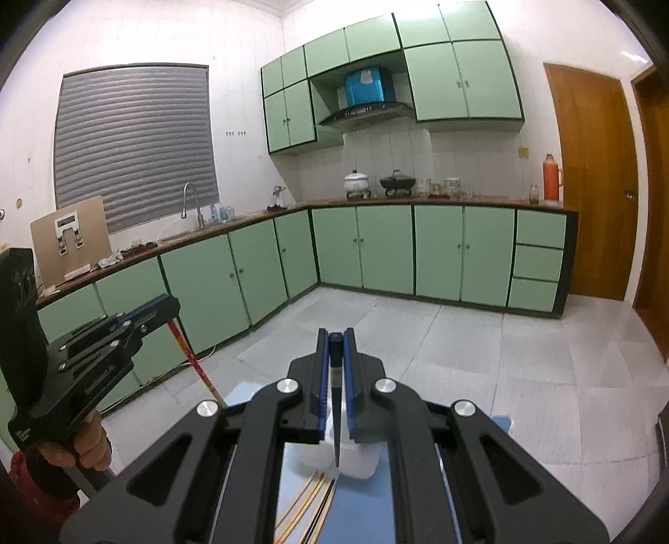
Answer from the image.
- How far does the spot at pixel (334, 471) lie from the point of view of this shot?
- 0.347 m
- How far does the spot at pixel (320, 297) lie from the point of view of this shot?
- 2.264 m
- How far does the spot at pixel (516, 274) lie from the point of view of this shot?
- 1.425 m
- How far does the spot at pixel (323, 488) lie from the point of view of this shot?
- 0.313 m
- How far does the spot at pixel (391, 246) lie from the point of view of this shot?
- 1.920 m
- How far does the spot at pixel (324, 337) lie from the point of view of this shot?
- 0.114 m
